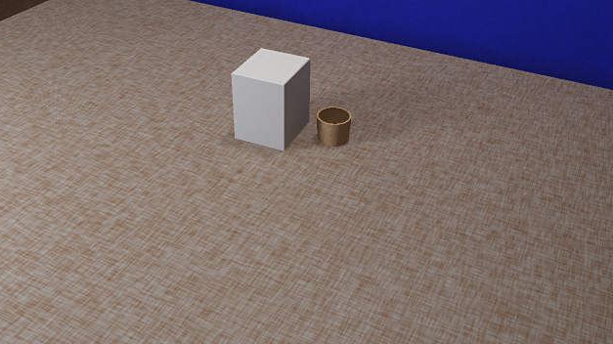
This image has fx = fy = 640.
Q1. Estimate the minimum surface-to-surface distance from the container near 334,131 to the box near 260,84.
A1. 18 mm.

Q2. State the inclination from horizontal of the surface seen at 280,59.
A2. 0°.

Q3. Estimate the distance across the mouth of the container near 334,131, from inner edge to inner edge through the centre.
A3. 32 mm.

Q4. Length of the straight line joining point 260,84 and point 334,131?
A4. 89 mm.

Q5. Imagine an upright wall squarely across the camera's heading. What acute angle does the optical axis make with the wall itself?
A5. 54°.

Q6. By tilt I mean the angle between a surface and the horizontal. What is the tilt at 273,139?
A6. 90°.

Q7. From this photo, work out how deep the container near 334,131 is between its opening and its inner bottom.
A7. 21 mm.

